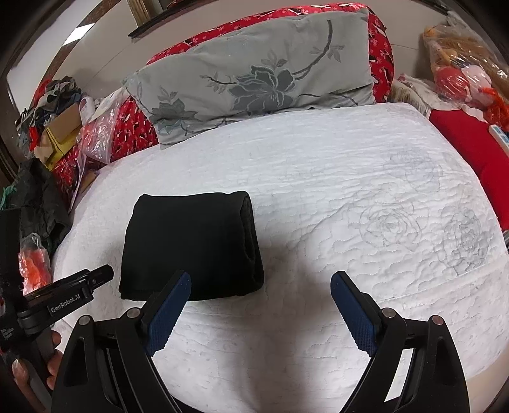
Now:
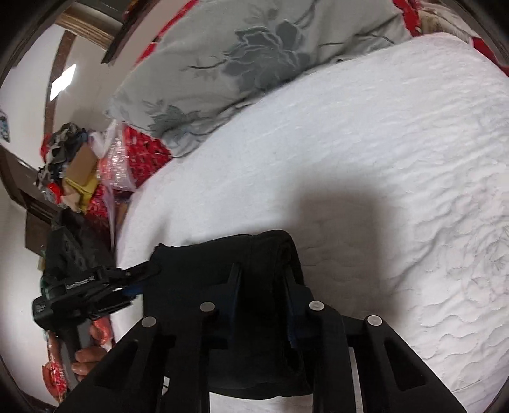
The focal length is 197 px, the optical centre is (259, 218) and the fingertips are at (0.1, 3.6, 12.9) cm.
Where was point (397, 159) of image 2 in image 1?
[325, 169]
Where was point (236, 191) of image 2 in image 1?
[216, 171]
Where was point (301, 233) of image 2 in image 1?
[258, 198]
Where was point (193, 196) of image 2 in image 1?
[174, 172]
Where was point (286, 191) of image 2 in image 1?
[252, 175]
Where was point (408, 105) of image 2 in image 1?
[344, 143]
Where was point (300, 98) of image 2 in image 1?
[275, 126]
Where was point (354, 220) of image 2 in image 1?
[292, 194]
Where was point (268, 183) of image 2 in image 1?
[241, 169]
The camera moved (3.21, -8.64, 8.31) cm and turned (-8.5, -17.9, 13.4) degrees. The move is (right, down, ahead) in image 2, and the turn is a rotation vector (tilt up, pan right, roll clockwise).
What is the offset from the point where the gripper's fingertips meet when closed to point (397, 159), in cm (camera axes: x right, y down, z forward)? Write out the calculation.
In image 1: (325, 169)
Lens distortion: too large to triangulate
Depth ≈ 12.8 cm
Right of the camera ≈ 11.5 cm
Down from the camera ≈ -4.9 cm
From the fingertips = (right, down, depth) − fingertips = (11.5, -4.9, 12.8) − (0.1, 3.6, 12.9) = (11.4, -8.5, -0.1) cm
If I closed now, would that point be between the fingertips? no
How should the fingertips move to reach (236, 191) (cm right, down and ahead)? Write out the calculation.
In image 1: (216, 171)
Lens distortion: small
Without the rotation = (216, 171) rotated by (8.5, 17.9, -13.4) degrees = (264, 145)
Shift in y = 145 − 191 = -46 px
Pixels from centre = 145 − 218 = -73 px
Depth = (focal length × move down − pixels from centre × move ahead) ÷ shift = (197 × (-8.64) − (-73) × 8.31) ÷ (-46) = (-1702.08 − (-606.63)) ÷ (-46) = -1095.45 ÷ (-46) = 23.8 cm
Right of the camera = (x − centre x) × depth ÷ focal length = (236 − 259) × 23.8 ÷ 197 = -2.8 cm
Down from the camera = (y − centre y) × depth ÷ focal length = (191 − 218) × 23.8 ÷ 197 = -3.3 cm
From the fingertips = (right, down, depth) − fingertips = (-2.8, -3.3, 23.8) − (0.1, 3.6, 12.9) = (-2.9, -6.9, 10.9) cm
If I closed now, would that point be between the fingertips? no
